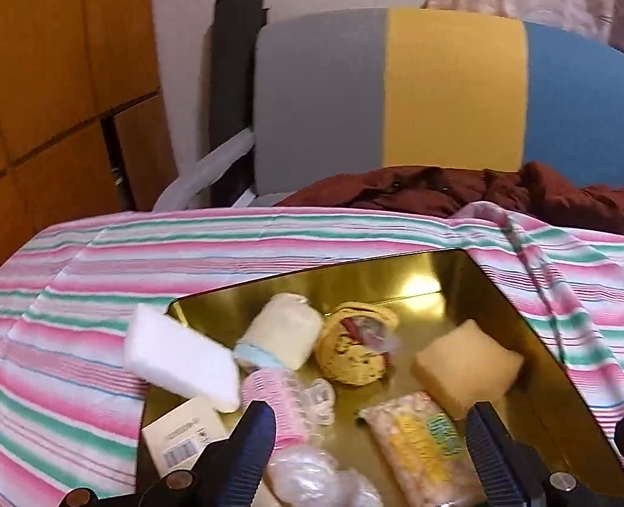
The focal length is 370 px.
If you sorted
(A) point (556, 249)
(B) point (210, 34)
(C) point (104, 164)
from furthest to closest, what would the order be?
(B) point (210, 34) > (C) point (104, 164) > (A) point (556, 249)

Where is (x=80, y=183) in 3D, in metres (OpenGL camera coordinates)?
(-0.705, 0.234, -0.951)

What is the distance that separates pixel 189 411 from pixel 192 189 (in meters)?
0.64

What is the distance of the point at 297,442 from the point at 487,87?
949mm

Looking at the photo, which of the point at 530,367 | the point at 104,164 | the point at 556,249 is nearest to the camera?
the point at 530,367

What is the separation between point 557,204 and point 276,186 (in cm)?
76.1

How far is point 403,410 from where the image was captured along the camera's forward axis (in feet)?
0.73

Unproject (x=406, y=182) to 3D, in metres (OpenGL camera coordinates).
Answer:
(0.180, 0.143, -0.701)

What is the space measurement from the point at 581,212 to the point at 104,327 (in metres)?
0.75

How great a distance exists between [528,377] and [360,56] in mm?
918

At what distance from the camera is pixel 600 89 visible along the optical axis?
0.73 meters

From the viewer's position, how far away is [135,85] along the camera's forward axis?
1.15 meters

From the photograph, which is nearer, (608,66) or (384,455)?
(384,455)

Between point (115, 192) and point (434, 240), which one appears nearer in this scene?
point (434, 240)

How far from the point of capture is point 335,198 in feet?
2.33

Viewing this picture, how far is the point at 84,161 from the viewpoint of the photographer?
0.96 metres

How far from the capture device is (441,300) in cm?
33.9

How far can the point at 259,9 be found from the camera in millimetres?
1022

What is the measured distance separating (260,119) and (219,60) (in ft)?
0.94

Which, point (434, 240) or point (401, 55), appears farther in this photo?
point (401, 55)

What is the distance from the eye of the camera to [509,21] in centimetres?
76.9

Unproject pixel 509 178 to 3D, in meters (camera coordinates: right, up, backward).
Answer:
(0.466, 0.196, -0.793)

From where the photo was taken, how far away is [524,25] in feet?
2.49
